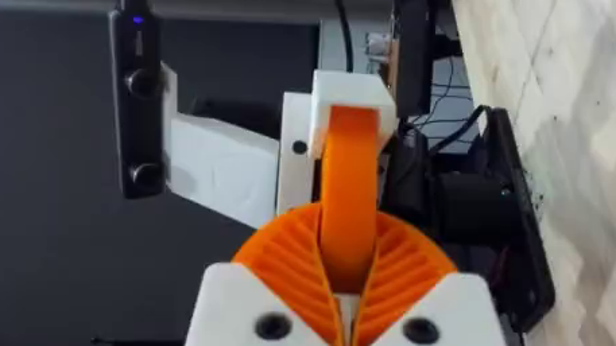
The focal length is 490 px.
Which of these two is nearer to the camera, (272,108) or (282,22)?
(272,108)

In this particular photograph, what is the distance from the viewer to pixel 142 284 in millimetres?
2244

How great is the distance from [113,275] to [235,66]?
151.2cm

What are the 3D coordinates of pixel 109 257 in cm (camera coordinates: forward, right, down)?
(232.9, -91.8, 39.7)

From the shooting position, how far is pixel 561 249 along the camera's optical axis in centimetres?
33.5

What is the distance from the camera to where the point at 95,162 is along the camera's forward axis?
8.677 ft

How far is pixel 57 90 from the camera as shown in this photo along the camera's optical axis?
9.617 ft

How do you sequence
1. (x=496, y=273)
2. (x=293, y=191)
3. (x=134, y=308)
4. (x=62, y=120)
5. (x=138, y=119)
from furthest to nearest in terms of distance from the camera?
1. (x=62, y=120)
2. (x=134, y=308)
3. (x=496, y=273)
4. (x=138, y=119)
5. (x=293, y=191)

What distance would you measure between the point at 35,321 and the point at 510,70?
7.623 feet

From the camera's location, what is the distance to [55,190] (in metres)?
2.555

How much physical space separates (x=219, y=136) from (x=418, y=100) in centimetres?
62.3

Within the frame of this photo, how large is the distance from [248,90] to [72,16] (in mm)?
1284

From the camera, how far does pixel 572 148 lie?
327 millimetres

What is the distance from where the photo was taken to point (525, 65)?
16.32 inches

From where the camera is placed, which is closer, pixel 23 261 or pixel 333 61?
pixel 23 261

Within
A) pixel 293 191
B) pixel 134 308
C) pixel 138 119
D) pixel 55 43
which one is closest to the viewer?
pixel 293 191

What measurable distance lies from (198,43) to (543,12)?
3127mm

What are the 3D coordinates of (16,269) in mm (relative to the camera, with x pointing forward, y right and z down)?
(2316, -1332, 448)

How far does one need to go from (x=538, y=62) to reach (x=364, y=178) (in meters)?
0.302

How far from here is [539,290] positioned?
0.342m

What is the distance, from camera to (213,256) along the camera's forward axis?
2.306 m

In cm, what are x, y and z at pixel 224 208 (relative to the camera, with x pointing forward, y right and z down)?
(31.7, -5.3, 2.3)

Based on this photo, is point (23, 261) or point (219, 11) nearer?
point (23, 261)
